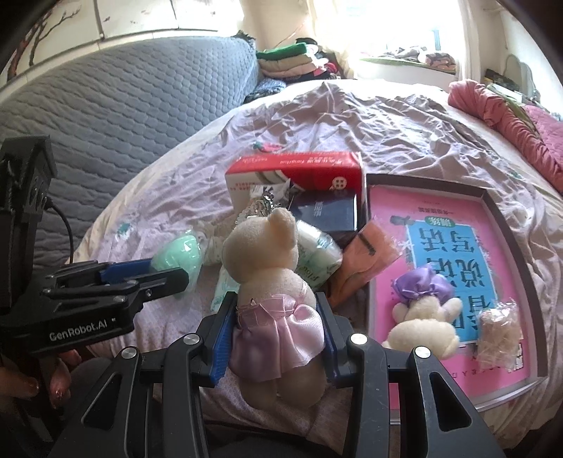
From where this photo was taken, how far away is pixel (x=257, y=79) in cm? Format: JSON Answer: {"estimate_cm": 134.2}
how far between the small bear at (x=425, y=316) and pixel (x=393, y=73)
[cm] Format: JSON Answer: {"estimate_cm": 306.6}
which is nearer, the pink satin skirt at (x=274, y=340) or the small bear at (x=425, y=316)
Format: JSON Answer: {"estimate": "pink satin skirt"}
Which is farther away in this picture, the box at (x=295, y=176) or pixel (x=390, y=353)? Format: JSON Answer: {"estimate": "box at (x=295, y=176)"}
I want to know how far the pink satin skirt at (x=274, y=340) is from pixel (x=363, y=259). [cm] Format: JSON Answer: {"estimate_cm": 11.1}
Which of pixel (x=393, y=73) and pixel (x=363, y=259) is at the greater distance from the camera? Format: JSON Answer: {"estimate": "pixel (x=393, y=73)"}
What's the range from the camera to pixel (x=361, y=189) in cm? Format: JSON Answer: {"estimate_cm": 23.6}
